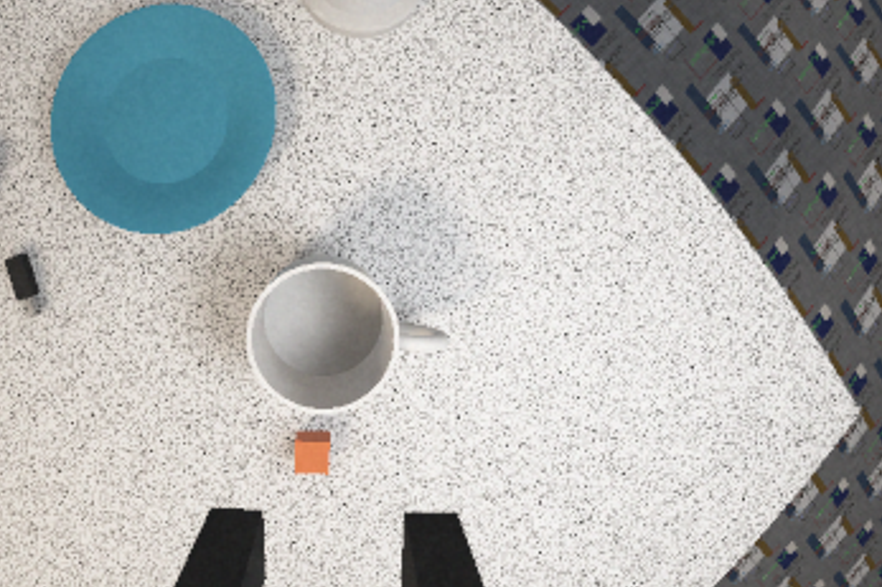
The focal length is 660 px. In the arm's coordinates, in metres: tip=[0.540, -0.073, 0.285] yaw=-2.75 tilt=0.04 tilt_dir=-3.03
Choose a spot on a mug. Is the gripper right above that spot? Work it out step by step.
Mug: at (329, 336)
Going straight down, the gripper lands at: (327, 337)
Error right in the image ~ 0.001 m
Error up in the image ~ 0.001 m
Image right, in the arm's axes = (cos(yaw), sin(yaw)) = (cos(-2.75), sin(-2.75)) = (-0.924, -0.382)
Image up, in the arm's axes = (-sin(yaw), cos(yaw)) = (0.382, -0.924)
Move = error right * image right + error up * image up = 0.001 * (-0.924, -0.382) + 0.001 * (0.382, -0.924) = (-0.001, -0.001) m
Target = tip + move = (0.540, -0.073) + (-0.001, -0.001) = (0.539, -0.074) m
Length of the move = sqrt((-0.001)**2 + (-0.001)**2) = 0.001 m
Lined up (within 0.02 m)? 0.001 < 0.02, so yes
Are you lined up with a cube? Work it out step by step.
Cube: at (311, 453)
Going straight down, the gripper lands at: (327, 337)
Error right in the image ~ -0.010 m
Error up in the image ~ -0.079 m
Image right, in the arm's axes = (cos(yaw), sin(yaw)) = (cos(-2.75), sin(-2.75)) = (-0.924, -0.382)
Image up, in the arm's axes = (-sin(yaw), cos(yaw)) = (0.382, -0.924)
Move = error right * image right + error up * image up = -0.010 * (-0.924, -0.382) + (-0.079) * (0.382, -0.924) = (-0.021, 0.077) m
Target = tip + move = (0.540, -0.073) + (-0.021, 0.077) = (0.519, 0.004) m
Length of the move = sqrt((-0.021)**2 + 0.077**2) = 0.080 m
Lined up (within 0.02 m)? 0.080 >= 0.02, so no
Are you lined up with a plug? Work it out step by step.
Plug: at (24, 283)
Going straight down, the gripper lands at: (327, 337)
Error right in the image ~ -0.222 m
Error up in the image ~ 0.037 m
Image right, in the arm's axes = (cos(yaw), sin(yaw)) = (cos(-2.75), sin(-2.75)) = (-0.924, -0.382)
Image up, in the arm's axes = (-sin(yaw), cos(yaw)) = (0.382, -0.924)
Move = error right * image right + error up * image up = -0.222 * (-0.924, -0.382) + 0.037 * (0.382, -0.924) = (0.219, 0.051) m
Target = tip + move = (0.540, -0.073) + (0.219, 0.051) = (0.759, -0.022) m
Length of the move = sqrt(0.219**2 + 0.051**2) = 0.225 m
Lined up (within 0.02 m)? 0.225 >= 0.02, so no
